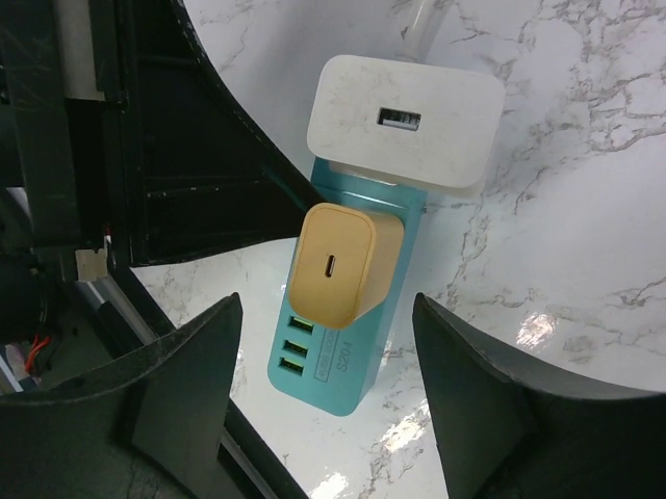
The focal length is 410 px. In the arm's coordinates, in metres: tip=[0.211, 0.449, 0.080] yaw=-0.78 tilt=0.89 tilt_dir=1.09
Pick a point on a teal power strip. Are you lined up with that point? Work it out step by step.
Teal power strip: at (323, 366)
Spot straight below the gripper: (325, 307)
Gap right in the image ≈ -0.016 m
Gap up in the image ≈ -0.035 m
Image right, in the arm's axes = (cos(yaw), sin(yaw)) = (cos(-0.78), sin(-0.78)) = (0.711, -0.703)
Image up, in the arm's axes = (-sin(yaw), cos(yaw)) = (0.703, 0.711)
Move = gap right × image right + gap up × image up = -0.016 × (0.711, -0.703) + (-0.035) × (0.703, 0.711) = (-0.036, -0.014) m
New position = tip + move = (0.211, 0.449) + (-0.036, -0.014) = (0.175, 0.435) m
Distance to move = √((-0.036)² + (-0.014)²) = 0.039 m
Lined up (within 0.02 m)? 0.039 ≥ 0.02, so no
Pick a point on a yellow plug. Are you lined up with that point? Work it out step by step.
Yellow plug: at (348, 250)
Spot straight below the gripper: (325, 307)
Gap right in the image ≈ 0.011 m
Gap up in the image ≈ 0.020 m
Image right, in the arm's axes = (cos(yaw), sin(yaw)) = (cos(-0.78), sin(-0.78)) = (0.711, -0.703)
Image up, in the arm's axes = (-sin(yaw), cos(yaw)) = (0.703, 0.711)
Move = gap right × image right + gap up × image up = 0.011 × (0.711, -0.703) + 0.020 × (0.703, 0.711) = (0.022, 0.006) m
New position = tip + move = (0.211, 0.449) + (0.022, 0.006) = (0.233, 0.455) m
Distance to move = √(0.022² + 0.006²) = 0.023 m
Lined up (within 0.02 m)? 0.023 ≥ 0.02, so no
